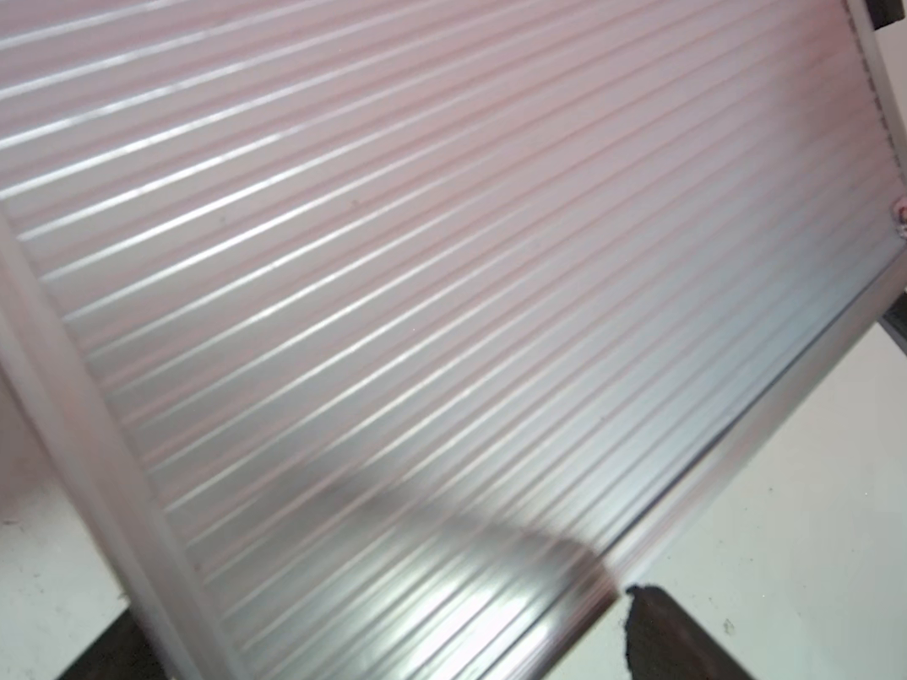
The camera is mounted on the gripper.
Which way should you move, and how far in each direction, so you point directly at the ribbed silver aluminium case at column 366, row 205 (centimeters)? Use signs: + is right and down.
(-0.4, -6.2)
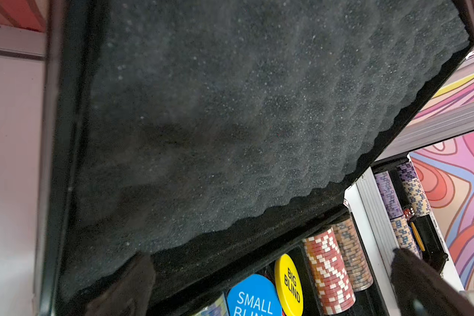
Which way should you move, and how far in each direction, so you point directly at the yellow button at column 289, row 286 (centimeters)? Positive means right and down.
(2.0, 13.8)
